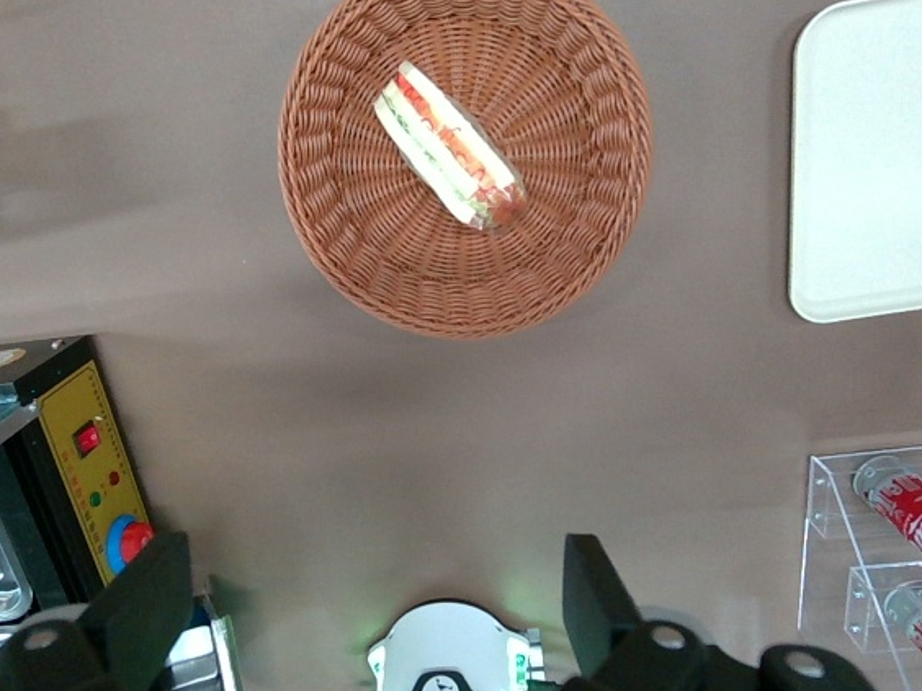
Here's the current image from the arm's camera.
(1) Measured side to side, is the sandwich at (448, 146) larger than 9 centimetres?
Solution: no
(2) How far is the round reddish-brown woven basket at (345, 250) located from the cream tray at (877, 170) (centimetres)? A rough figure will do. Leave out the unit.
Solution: 46
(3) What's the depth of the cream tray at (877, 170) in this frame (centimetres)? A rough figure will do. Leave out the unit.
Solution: 54
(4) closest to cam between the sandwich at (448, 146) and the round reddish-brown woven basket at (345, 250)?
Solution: sandwich
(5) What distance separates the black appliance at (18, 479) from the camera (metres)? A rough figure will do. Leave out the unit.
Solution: 0.52
